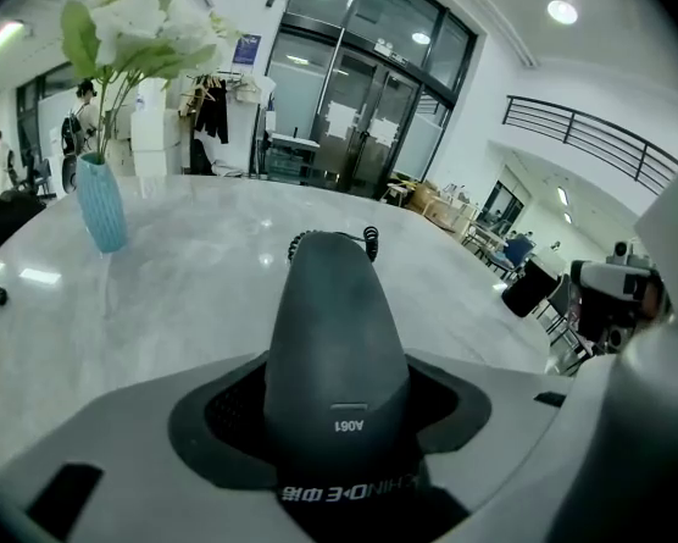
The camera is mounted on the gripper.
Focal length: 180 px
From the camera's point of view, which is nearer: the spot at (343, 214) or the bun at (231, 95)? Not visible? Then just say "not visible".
not visible
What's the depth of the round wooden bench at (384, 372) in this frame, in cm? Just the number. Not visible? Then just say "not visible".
not visible
Report the point-to-point distance between the spot at (246, 247) and the telephone at (335, 330). I need it in cm. Just the number. Not visible? Then just say "not visible".
20.9
Which of the spot at (267, 131) and the spot at (471, 286) is at the greater distance from the camera?
spot at (267, 131)
camera to the spot at (285, 103) distance pls
I need it in cm. Just the number.
203.6
